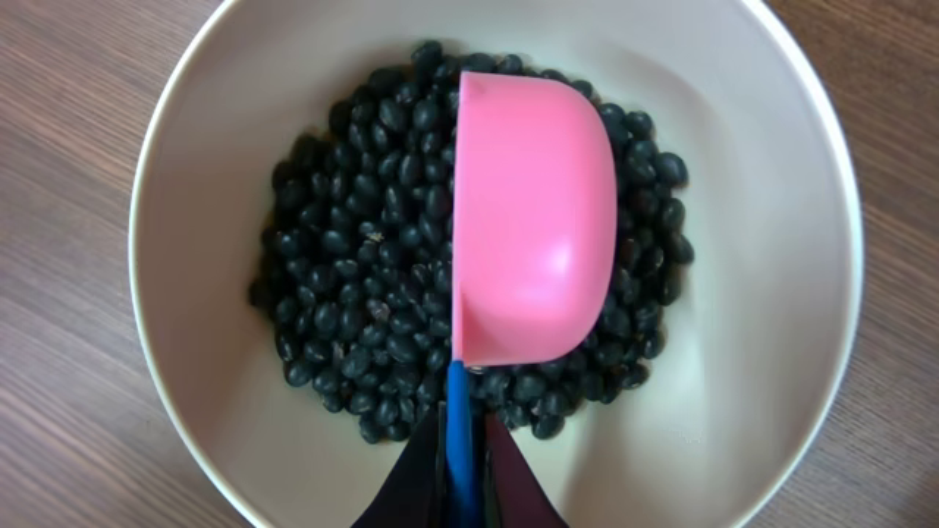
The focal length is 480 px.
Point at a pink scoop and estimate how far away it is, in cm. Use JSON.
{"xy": [536, 178], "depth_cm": 10.7}
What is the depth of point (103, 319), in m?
0.24
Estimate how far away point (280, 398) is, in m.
0.15
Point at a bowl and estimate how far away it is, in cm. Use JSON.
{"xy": [677, 456], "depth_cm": 12.9}
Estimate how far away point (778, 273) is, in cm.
11.6
